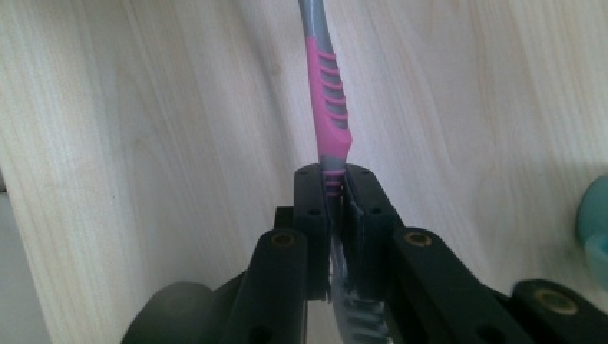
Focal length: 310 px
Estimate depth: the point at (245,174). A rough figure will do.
17 centimeters.

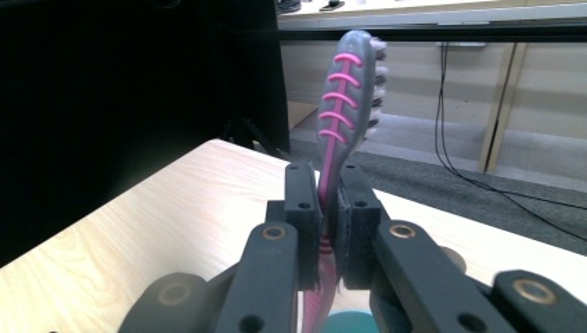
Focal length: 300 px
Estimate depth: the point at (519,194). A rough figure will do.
134 centimeters.

